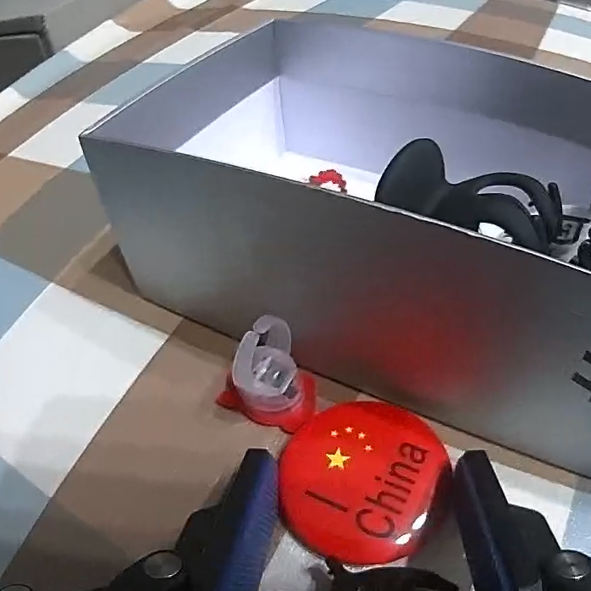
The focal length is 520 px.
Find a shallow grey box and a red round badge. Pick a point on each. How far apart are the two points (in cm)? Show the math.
Shallow grey box: at (497, 339), depth ≈ 10.4 cm
Red round badge: at (361, 472), depth ≈ 12.0 cm
Gap across the image ≈ 4.2 cm
Depth gap = 12.0 − 10.4 = 1.6 cm
Total distance = √(gap across the image² + depth gap²) = √(4.2² + 1.6²) = 4.5 cm
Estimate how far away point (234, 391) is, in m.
0.141
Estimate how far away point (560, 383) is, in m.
0.104
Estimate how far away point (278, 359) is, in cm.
13.2
